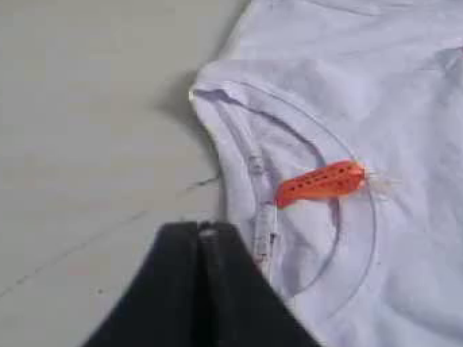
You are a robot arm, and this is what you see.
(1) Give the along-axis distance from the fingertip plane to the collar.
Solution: 0.185 meters
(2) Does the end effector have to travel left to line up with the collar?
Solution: Nope
